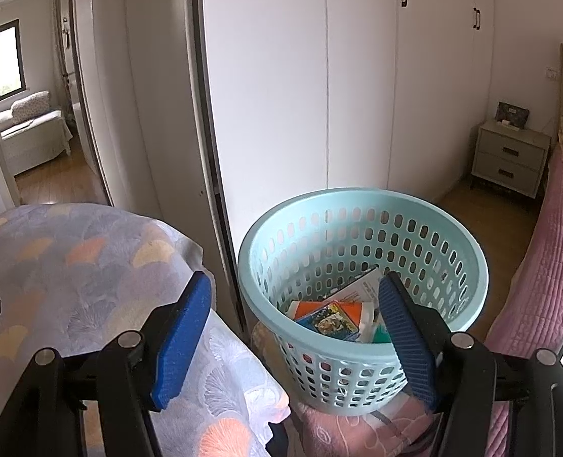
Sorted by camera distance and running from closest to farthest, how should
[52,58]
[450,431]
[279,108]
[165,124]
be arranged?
[450,431] → [279,108] → [165,124] → [52,58]

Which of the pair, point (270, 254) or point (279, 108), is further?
point (279, 108)

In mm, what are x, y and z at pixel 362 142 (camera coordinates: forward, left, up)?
(974, -266, 281)

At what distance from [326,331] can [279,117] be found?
1.680 feet

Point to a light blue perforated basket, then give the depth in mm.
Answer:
(365,229), 446 mm

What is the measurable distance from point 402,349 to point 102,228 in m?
0.37

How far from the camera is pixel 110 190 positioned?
1058 millimetres

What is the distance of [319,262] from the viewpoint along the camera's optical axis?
469 millimetres

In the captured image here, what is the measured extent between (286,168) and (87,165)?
2844mm

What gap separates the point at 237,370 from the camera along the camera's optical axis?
0.855 ft

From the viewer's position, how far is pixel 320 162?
870 mm

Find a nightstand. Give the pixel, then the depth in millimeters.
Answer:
(511, 156), 1493 millimeters

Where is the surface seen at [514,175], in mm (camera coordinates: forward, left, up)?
(1515, -1437, 299)

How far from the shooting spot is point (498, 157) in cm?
156.5

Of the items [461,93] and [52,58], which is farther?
[52,58]

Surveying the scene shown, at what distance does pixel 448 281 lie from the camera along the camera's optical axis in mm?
351

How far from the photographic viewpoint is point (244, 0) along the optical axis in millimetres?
502

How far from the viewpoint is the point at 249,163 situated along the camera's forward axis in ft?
2.29

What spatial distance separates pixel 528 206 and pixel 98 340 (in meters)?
2.18
